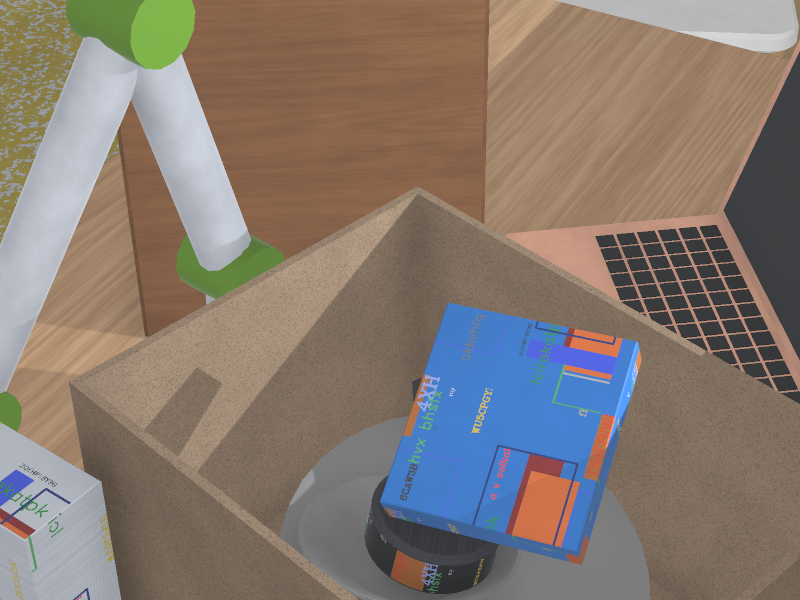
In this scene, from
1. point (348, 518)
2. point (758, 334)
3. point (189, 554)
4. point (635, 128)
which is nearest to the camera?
point (189, 554)

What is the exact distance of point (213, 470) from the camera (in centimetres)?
116.3

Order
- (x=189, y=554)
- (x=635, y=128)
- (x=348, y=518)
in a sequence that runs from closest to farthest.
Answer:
(x=189, y=554) → (x=348, y=518) → (x=635, y=128)

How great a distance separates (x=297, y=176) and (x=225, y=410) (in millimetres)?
251

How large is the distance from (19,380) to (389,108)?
37.8cm

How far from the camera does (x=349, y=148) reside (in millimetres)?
1309

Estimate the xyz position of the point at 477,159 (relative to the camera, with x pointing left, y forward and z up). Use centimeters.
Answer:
(-6.1, 132.4, 11.1)

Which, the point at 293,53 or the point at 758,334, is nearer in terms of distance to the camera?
the point at 293,53

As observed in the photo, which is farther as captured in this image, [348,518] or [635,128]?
[635,128]

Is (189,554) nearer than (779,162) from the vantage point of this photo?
Yes

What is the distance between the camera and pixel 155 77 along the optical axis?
3.532 ft

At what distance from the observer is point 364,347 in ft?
4.018

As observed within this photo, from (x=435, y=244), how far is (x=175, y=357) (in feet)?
0.720

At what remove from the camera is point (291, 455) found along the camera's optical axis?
4.004ft

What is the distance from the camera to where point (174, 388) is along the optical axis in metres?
1.095

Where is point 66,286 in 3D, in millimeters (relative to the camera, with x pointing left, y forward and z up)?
(291, 1469, 12)

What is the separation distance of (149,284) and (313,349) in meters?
0.246

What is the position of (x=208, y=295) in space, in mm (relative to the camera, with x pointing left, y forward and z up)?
(142, 1247, 3)

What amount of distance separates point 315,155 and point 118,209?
0.318 meters

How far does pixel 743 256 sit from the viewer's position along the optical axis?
146.3cm

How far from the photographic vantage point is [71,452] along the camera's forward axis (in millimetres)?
1303

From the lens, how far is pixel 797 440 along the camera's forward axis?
3.326 feet

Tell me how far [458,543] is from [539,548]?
0.059 metres
